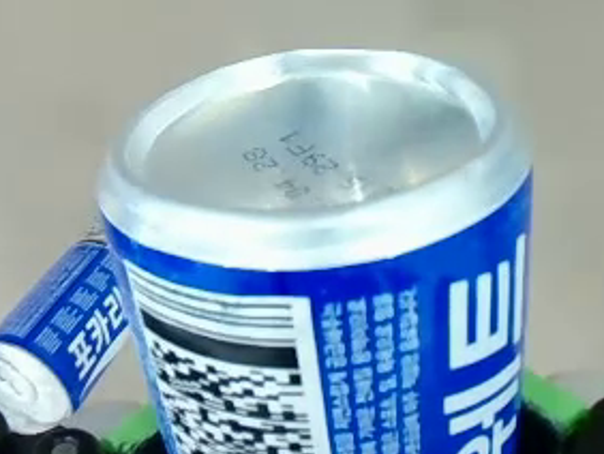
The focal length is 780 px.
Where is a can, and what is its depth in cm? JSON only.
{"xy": [378, 305], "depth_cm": 7.8}
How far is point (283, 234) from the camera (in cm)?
7.6
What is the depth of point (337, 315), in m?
0.08
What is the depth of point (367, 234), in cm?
7.6
